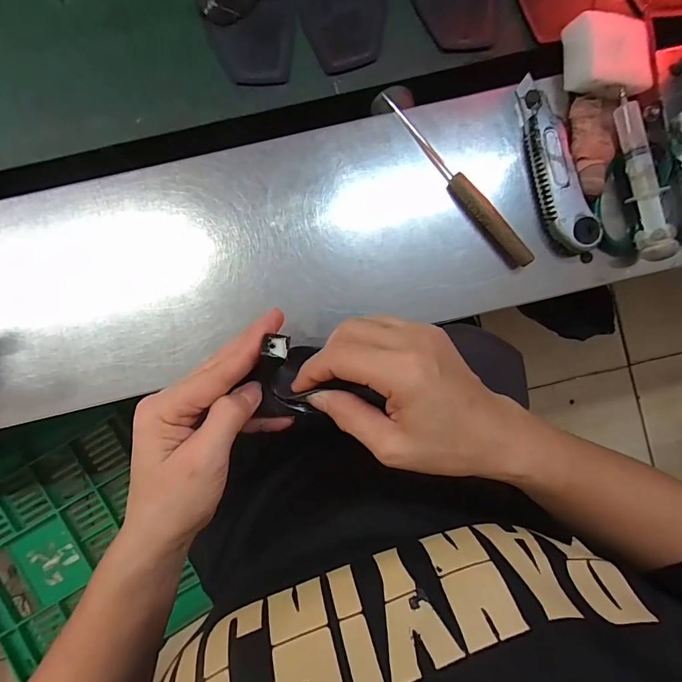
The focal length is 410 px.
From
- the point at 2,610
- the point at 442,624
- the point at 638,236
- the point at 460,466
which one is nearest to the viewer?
the point at 442,624

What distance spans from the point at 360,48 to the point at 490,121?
0.466 ft

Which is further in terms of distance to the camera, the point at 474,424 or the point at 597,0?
the point at 597,0

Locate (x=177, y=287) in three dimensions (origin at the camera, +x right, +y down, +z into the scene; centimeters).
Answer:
(-14.6, -4.7, 36.1)

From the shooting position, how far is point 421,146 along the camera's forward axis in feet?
1.222

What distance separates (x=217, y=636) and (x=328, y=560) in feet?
0.210

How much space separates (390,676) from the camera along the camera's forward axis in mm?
177

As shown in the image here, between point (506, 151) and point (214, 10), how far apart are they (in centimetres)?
30.5

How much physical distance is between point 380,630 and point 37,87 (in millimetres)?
529

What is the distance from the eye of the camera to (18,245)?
14.25 inches

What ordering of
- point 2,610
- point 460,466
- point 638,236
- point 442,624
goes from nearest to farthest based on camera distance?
point 442,624 < point 460,466 < point 638,236 < point 2,610

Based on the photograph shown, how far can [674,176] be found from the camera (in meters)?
0.373

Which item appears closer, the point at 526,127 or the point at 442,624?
the point at 442,624

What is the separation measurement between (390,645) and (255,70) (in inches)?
18.05

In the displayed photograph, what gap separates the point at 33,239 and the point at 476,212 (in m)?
0.394

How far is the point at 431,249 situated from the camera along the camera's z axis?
36.7 cm

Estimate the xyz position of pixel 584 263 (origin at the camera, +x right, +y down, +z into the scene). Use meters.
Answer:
(0.226, -0.072, 0.376)

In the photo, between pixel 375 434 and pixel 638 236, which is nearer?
pixel 375 434

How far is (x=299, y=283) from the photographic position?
36.5 centimetres

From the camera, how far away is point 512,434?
0.234 metres

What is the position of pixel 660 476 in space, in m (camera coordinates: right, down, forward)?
(0.216, 0.092, 0.275)

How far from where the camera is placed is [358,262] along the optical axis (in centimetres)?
36.5

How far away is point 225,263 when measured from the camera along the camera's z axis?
0.364 meters
